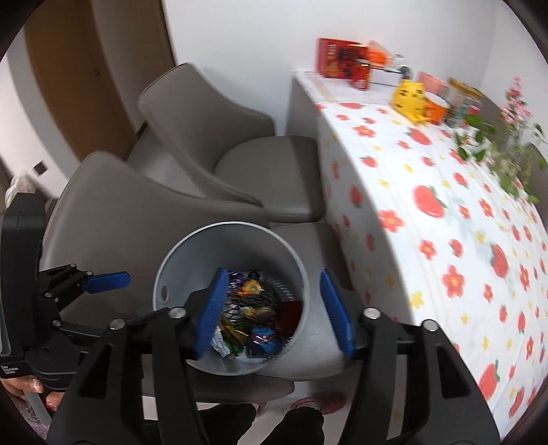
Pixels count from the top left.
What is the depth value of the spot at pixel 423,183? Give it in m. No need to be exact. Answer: 0.35 metres
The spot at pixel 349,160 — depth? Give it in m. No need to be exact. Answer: 0.39 metres
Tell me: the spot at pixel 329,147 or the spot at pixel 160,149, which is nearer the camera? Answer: the spot at pixel 329,147
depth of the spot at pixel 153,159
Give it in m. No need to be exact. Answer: 1.68 metres
